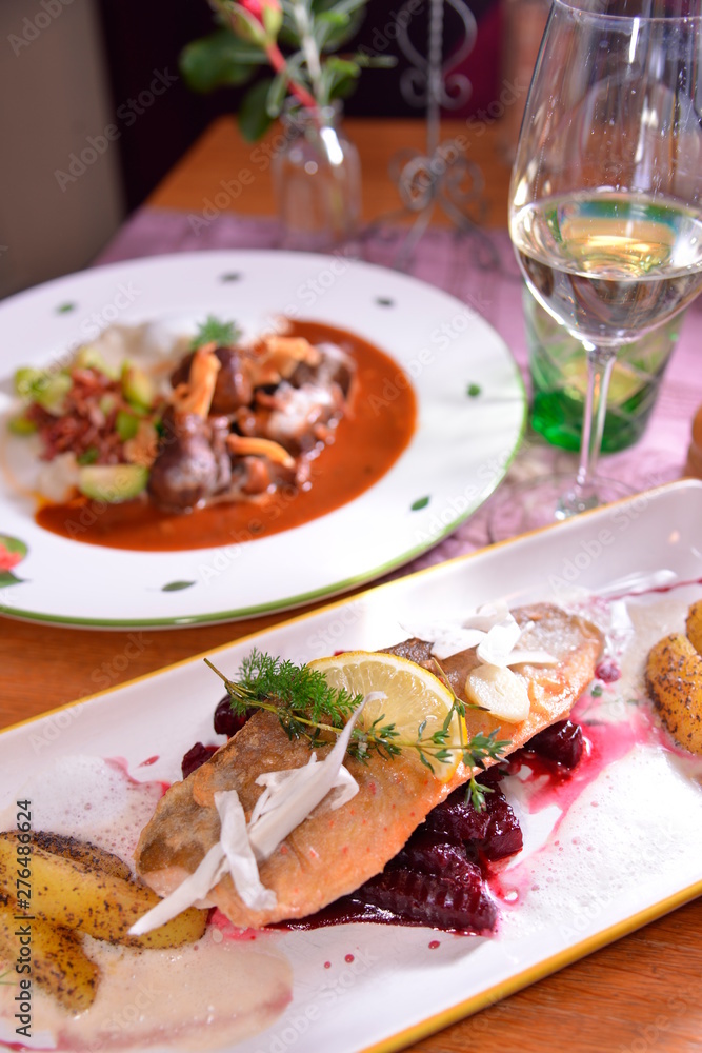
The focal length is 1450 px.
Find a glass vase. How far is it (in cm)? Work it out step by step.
Position in the image: (316, 180)
Opposite edges: (313, 110), (320, 251)
Size in pixels = √((320 − 313)² + (251 − 110)²) = 141 px
Physical size ≈ 8.8 cm
Distance from the camera = focal length × physical size / size in pixels = 1450 × 8.8 / 141 = 90.5 cm
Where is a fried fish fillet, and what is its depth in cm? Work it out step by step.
Position in the image: (379, 781)
Opposite edges: (155, 889), (600, 649)
Size in pixels = √((600 − 155)² + (889 − 649)²) = 506 px
Physical size ≈ 16.2 cm
Distance from the camera = focal length × physical size / size in pixels = 1450 × 16.2 / 506 = 46.4 cm
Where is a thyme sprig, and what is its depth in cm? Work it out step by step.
Position in the image: (336, 709)
Opposite edges: (207, 664), (498, 759)
Size in pixels = √((498 − 207)² + (759 − 664)²) = 306 px
Physical size ≈ 10.1 cm
Distance from the camera = focal length × physical size / size in pixels = 1450 × 10.1 / 306 = 47.9 cm
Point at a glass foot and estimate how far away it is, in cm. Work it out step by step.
Position in the image: (547, 503)
Opposite edges: (487, 519), (629, 487)
Size in pixels = √((629 − 487)² + (519 − 487)²) = 146 px
Physical size ≈ 6.6 cm
Distance from the camera = focal length × physical size / size in pixels = 1450 × 6.6 / 146 = 65.5 cm
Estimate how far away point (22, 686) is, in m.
0.572
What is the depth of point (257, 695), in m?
0.491
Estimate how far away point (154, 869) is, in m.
0.453
